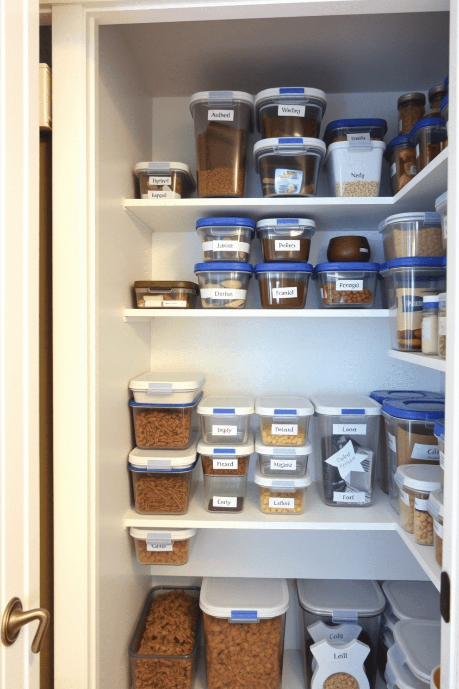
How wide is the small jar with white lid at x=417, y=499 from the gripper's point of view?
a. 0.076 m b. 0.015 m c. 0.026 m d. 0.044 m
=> a
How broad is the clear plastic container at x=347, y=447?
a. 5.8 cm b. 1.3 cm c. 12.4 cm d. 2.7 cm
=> c
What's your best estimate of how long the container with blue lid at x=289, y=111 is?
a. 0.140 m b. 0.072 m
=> a
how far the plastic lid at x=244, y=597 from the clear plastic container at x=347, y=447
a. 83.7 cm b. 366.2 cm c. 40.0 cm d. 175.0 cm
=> c
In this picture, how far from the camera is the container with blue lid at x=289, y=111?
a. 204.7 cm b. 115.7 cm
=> b
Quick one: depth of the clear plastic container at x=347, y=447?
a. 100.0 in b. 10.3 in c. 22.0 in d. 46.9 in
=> d
